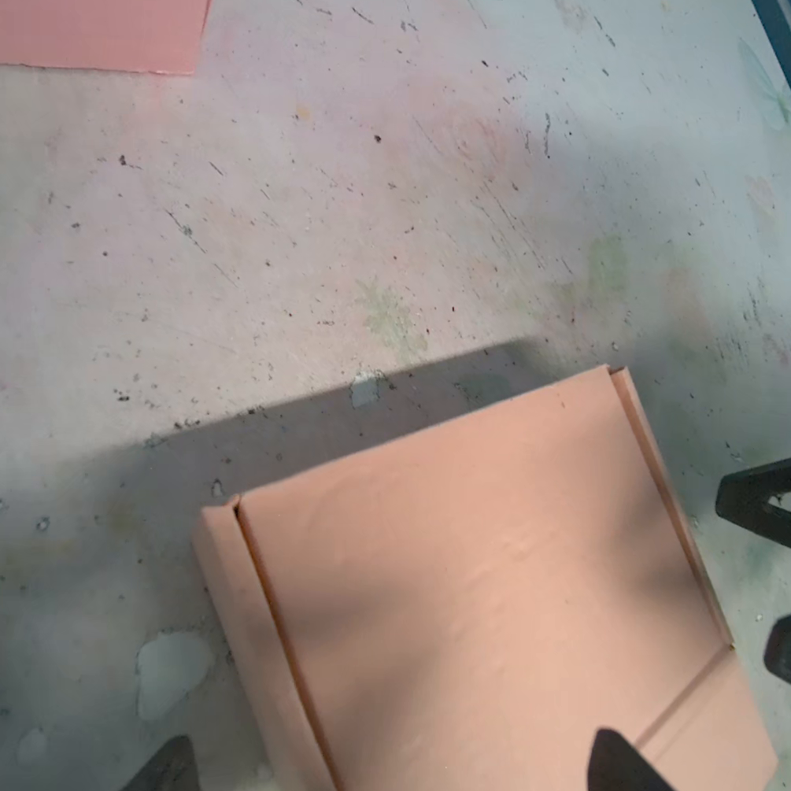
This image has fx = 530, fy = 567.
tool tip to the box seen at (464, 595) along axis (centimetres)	5
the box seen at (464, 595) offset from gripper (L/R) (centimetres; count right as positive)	2
